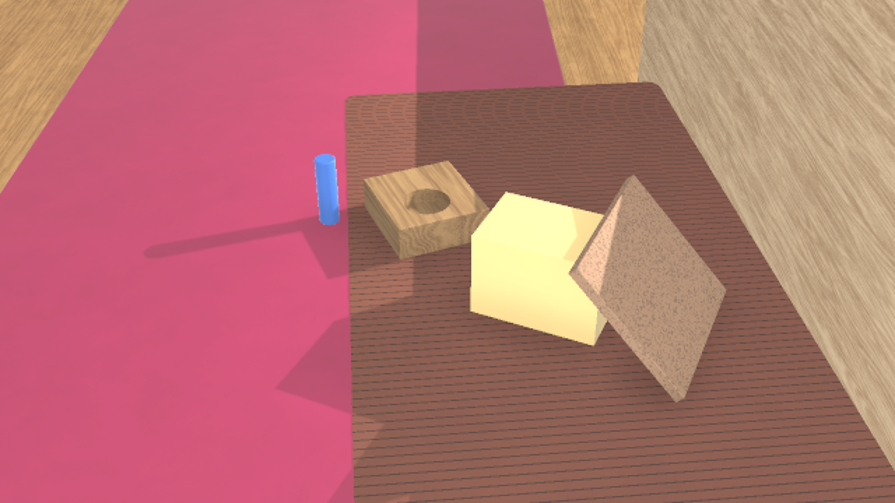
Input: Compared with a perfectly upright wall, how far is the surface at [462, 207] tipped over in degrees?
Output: 88
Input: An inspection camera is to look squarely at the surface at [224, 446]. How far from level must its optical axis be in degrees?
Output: 90
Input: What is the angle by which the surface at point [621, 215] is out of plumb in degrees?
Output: 45
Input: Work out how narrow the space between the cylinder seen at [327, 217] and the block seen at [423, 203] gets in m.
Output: 0.027
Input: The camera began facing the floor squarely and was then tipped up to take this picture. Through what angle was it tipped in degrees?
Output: 55
